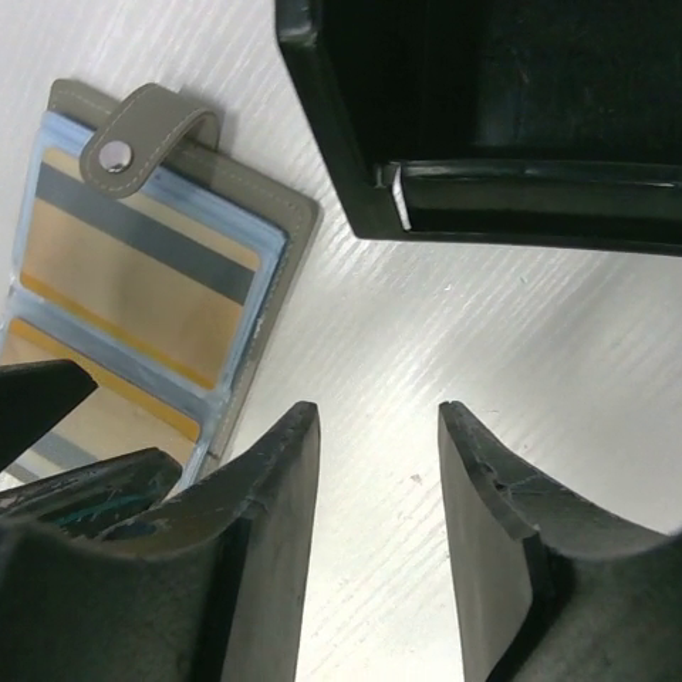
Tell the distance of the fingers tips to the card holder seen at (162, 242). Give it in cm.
roughly 10.7cm
